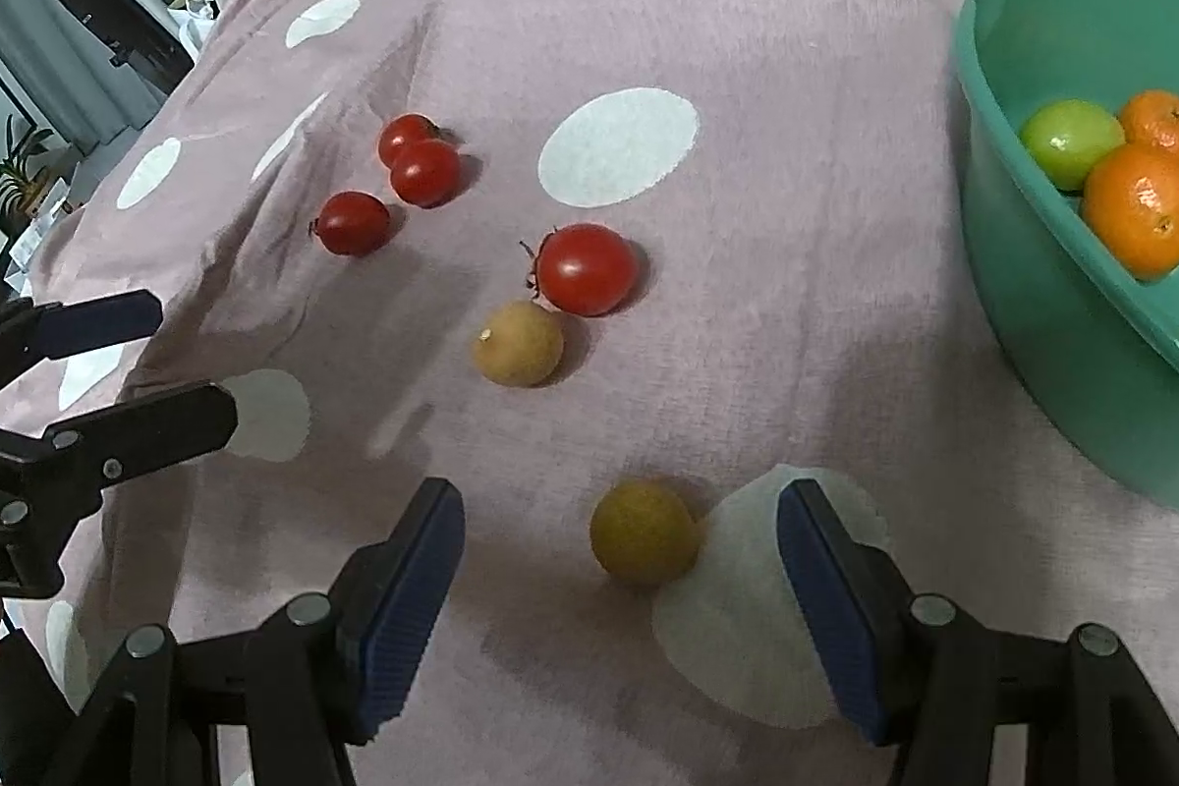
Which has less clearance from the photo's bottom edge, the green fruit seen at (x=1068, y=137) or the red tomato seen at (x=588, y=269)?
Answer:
the red tomato
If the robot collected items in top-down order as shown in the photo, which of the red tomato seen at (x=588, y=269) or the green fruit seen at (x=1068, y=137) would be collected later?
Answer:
the red tomato
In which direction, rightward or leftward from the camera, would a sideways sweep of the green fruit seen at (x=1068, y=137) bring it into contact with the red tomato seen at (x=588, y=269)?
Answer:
leftward
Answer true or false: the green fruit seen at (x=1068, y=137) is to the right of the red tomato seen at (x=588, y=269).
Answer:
true
